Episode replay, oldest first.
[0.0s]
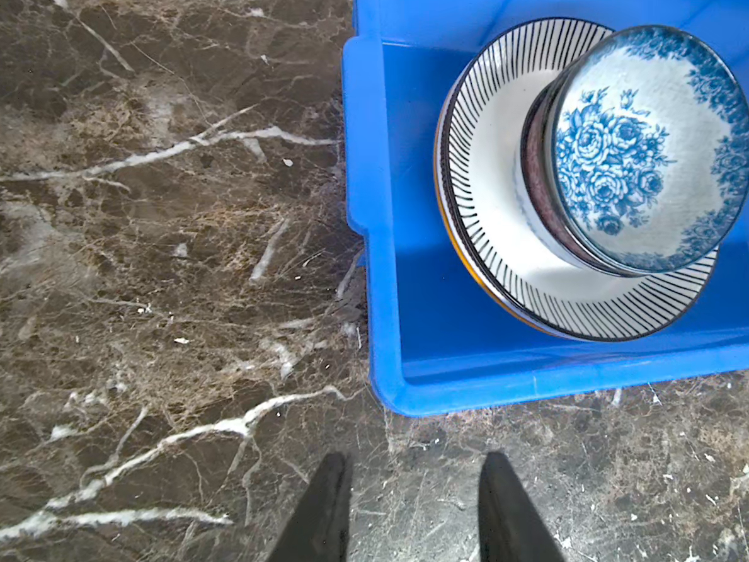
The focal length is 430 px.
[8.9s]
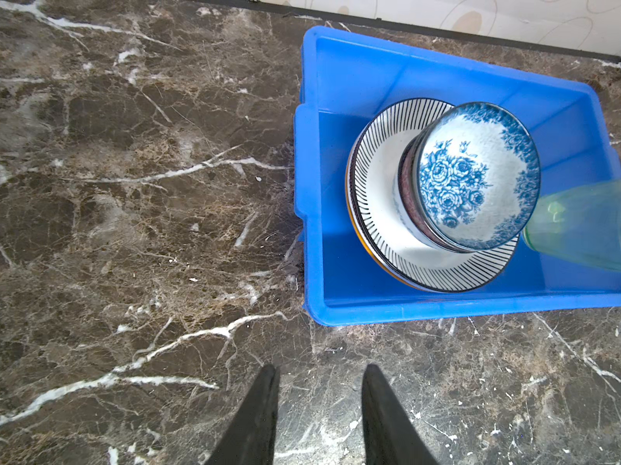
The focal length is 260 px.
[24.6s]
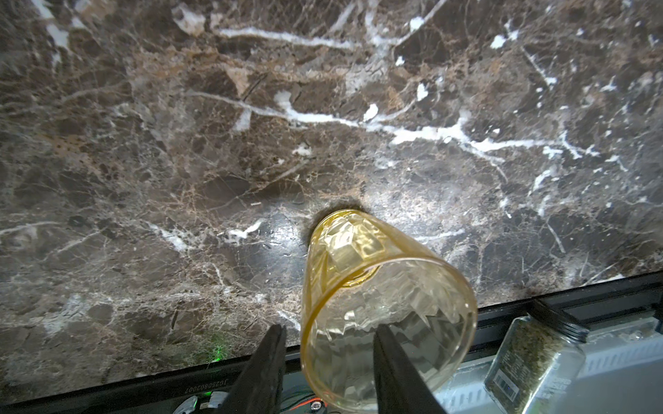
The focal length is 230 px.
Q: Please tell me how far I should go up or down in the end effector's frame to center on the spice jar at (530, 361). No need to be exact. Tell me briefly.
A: Offset is 13 centimetres down.
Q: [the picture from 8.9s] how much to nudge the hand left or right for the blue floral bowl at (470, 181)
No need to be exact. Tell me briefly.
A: 16 centimetres right, more or less.
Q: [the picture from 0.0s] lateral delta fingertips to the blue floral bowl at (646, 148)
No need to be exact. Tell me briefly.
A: Roughly 15 centimetres right for the blue floral bowl at (646, 148).
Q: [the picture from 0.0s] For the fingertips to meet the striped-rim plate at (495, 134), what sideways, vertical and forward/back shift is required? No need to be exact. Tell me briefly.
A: Estimate: 6 centimetres right, 2 centimetres up and 22 centimetres forward.
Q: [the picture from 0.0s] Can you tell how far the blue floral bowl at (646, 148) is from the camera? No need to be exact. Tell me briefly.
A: Roughly 26 centimetres.
